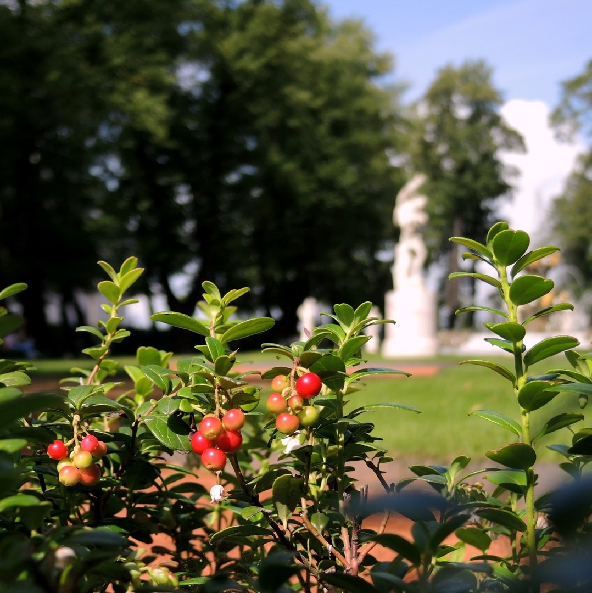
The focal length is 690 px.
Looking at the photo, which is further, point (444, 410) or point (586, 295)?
point (586, 295)

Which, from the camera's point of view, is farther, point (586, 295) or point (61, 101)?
point (586, 295)

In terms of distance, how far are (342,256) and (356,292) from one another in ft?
5.64

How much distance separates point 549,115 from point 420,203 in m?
15.0

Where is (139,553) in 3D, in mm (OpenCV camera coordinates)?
(-216, 354, 944)

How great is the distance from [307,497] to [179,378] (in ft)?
0.96

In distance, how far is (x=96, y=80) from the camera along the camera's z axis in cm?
1784

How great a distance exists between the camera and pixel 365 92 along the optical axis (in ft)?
95.4

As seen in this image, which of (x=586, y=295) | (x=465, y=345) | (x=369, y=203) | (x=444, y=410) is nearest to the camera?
(x=444, y=410)

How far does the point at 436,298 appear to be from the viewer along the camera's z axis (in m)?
20.1

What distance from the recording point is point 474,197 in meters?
42.0

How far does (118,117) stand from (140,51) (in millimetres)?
2020

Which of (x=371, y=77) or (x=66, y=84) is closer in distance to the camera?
(x=66, y=84)

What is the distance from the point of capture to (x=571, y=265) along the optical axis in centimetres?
4338

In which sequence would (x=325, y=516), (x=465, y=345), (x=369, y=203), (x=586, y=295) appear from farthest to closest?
1. (x=586, y=295)
2. (x=369, y=203)
3. (x=465, y=345)
4. (x=325, y=516)

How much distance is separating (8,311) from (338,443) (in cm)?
55

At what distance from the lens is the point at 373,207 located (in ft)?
95.2

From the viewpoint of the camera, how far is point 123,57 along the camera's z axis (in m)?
19.3

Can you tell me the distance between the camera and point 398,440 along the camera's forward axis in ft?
16.3

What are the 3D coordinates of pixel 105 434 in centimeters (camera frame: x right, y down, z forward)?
(-31, 23, 113)

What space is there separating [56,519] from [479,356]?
710 inches

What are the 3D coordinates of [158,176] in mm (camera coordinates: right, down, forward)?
(-4800, -4204, 24000)

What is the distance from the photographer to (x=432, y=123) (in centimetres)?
4138
